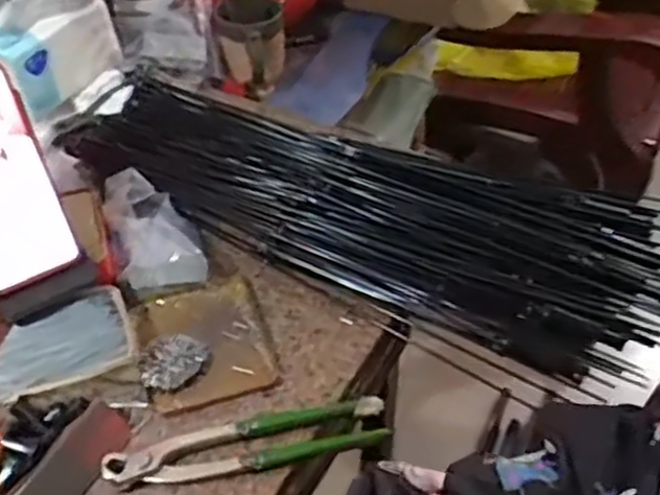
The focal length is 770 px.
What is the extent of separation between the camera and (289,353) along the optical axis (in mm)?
624

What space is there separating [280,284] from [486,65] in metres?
1.20

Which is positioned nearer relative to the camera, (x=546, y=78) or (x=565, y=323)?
(x=565, y=323)

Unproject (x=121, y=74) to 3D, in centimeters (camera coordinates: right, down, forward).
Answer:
(-24.5, -20.3, 89.6)

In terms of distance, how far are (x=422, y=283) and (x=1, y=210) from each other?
336mm

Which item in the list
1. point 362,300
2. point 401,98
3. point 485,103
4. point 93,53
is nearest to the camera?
point 362,300

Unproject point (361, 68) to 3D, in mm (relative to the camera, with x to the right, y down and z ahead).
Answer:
(44, -246, 1061)

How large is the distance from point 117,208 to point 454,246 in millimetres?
303

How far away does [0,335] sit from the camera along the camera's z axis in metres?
0.58

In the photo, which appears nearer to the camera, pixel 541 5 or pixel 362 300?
pixel 362 300

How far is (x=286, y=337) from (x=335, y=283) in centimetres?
7.2

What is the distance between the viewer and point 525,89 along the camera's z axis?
5.565 feet

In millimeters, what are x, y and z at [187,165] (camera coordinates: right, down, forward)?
(-136, -78, 730)

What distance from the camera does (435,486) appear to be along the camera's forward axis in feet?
1.45

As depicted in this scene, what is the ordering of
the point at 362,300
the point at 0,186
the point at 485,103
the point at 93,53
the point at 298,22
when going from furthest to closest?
the point at 485,103 → the point at 298,22 → the point at 93,53 → the point at 362,300 → the point at 0,186

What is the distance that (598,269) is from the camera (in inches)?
24.60

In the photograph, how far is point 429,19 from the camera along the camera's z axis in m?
1.13

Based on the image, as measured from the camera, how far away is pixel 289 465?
21.43 inches

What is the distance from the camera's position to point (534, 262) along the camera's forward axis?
63.0 cm

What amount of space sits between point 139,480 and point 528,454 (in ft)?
0.86

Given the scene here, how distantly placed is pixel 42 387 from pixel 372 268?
0.907 feet

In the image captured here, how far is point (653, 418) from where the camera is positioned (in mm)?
453

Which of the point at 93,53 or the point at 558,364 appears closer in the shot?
the point at 558,364
